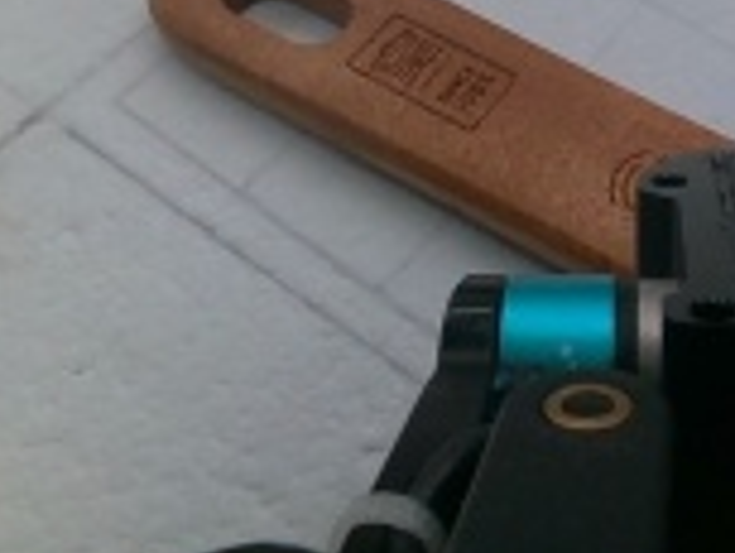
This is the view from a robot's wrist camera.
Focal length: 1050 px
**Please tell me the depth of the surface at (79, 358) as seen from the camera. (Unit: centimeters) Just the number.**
13.4

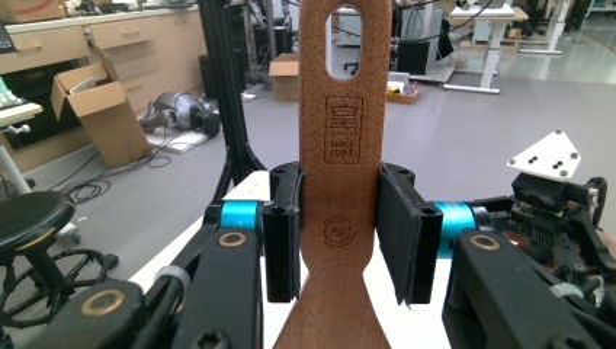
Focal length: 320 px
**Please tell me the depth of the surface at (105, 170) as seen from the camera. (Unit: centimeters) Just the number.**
203.0

